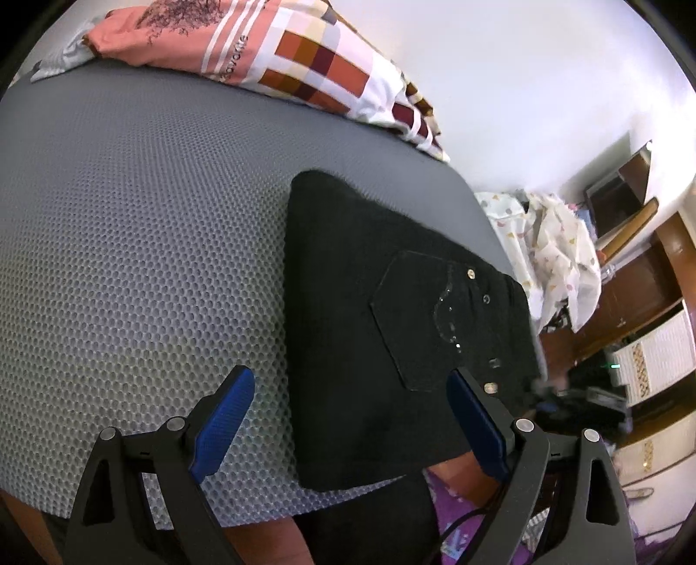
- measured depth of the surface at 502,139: 68 centimeters
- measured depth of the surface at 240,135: 25 centimeters
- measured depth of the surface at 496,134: 66 centimeters
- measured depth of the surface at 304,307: 16 centimeters
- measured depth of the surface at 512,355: 24 centimeters
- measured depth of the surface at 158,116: 19 centimeters
